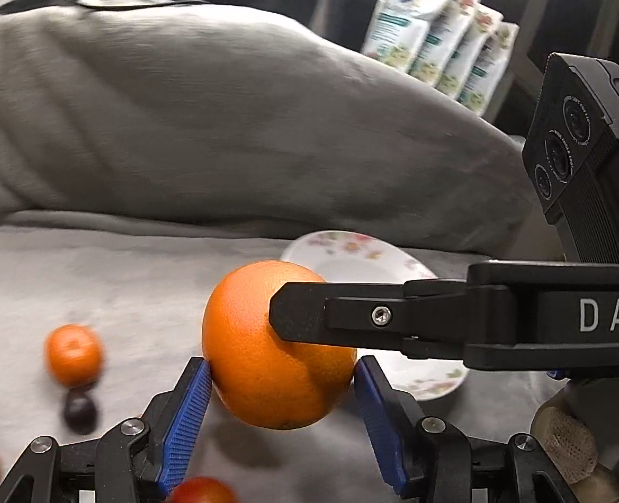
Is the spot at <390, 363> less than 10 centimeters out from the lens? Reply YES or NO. NO
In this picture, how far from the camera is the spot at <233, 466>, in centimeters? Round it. 15
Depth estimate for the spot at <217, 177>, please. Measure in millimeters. 257
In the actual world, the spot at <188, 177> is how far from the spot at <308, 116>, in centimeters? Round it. 11
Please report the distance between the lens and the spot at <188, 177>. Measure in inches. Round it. 10
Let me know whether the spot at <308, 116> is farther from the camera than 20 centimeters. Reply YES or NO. YES
